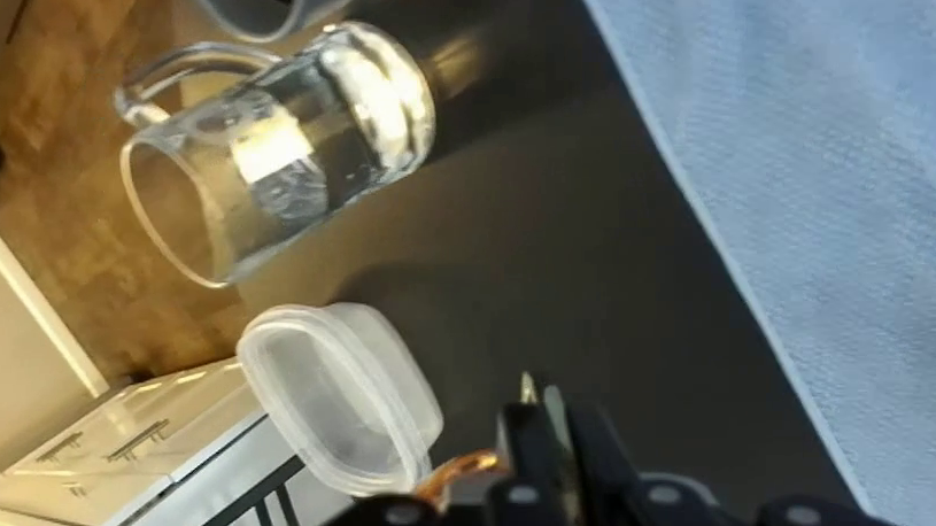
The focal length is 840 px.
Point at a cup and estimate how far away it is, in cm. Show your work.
Location: (247, 167)
Edge pixels: (134, 211), (397, 43)
Span in pixels = √((397 - 134)² + (211 - 43)²) = 312 px
Physical span ≈ 17.3 cm
Depth = focal length × physical span / span in pixels = 840 × 17.3 / 312 = 46.6 cm
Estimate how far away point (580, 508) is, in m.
0.147
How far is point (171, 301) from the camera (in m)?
3.006
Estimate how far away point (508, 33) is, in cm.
41.5
